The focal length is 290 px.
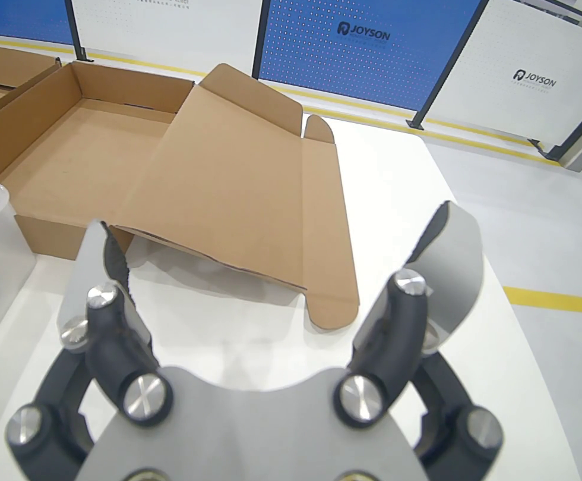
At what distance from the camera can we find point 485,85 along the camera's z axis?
2.24 m

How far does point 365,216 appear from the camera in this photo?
42.6cm

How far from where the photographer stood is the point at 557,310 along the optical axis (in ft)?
4.91

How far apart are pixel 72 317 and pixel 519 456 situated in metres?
0.39

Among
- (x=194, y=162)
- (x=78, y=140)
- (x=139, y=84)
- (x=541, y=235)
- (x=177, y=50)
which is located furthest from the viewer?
(x=177, y=50)

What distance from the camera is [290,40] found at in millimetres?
2006

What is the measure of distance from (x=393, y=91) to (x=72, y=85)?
2474 millimetres

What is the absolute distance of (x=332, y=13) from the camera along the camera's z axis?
6.111 feet

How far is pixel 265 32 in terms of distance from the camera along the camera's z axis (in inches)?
77.04

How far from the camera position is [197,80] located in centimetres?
217.1

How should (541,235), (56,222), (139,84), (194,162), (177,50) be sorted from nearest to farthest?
(56,222) < (194,162) < (139,84) < (541,235) < (177,50)

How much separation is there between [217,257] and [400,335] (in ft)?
0.71

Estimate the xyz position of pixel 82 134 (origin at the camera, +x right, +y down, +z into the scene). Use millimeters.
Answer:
(-321, -161, 384)

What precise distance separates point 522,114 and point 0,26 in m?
4.51

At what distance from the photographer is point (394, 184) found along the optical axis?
49.0cm

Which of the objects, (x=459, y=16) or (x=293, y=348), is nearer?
(x=293, y=348)

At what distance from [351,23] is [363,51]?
23.0cm

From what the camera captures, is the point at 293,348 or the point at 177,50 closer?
the point at 293,348

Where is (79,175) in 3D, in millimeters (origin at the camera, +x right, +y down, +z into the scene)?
(-282, -84, 340)

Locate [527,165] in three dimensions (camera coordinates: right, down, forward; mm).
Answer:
(1946, -612, 2406)

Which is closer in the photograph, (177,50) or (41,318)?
(41,318)

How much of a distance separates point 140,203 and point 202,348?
0.15 m

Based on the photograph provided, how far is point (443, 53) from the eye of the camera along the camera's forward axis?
2067 millimetres
